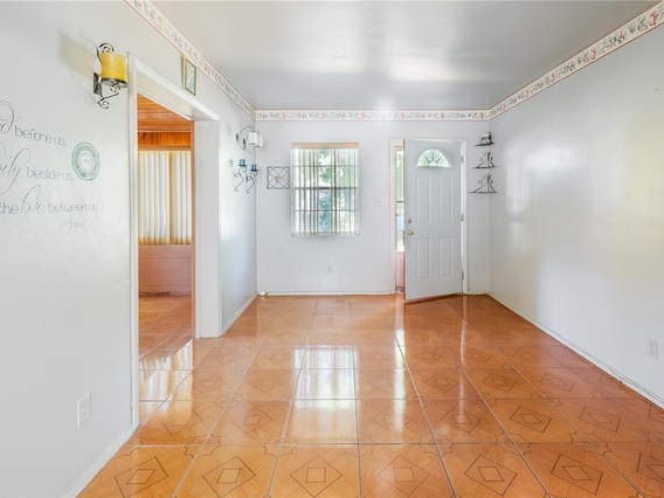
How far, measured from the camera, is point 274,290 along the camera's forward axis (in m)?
5.17

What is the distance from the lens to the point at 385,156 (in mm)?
5025

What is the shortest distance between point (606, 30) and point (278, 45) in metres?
2.35

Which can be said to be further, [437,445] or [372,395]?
[372,395]

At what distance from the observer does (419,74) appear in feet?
11.5

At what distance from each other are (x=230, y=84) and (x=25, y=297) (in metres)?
3.01

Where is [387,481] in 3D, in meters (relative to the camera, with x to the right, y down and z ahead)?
(0.25, 1.03, 1.66)

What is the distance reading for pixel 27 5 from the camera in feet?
4.60

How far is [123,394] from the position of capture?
2.01 metres

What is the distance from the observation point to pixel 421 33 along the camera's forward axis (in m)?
2.66

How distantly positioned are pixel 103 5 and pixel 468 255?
454 cm

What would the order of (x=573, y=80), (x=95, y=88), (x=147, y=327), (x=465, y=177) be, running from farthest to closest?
(x=465, y=177)
(x=147, y=327)
(x=573, y=80)
(x=95, y=88)

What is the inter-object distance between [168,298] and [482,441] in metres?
4.67

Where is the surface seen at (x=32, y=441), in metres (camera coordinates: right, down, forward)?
(-1.10, 0.71, 1.43)

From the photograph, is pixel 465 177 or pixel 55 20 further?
pixel 465 177

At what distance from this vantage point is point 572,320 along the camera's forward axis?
3139mm

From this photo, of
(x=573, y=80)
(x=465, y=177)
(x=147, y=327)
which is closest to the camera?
(x=573, y=80)

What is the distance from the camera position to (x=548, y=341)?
3305mm

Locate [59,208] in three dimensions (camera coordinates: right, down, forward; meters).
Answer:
(-1.11, -0.16, 1.57)

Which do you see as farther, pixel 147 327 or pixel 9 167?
pixel 147 327

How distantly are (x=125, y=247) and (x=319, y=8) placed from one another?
1827 millimetres

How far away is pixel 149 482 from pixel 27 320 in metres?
0.87

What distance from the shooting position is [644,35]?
231 centimetres
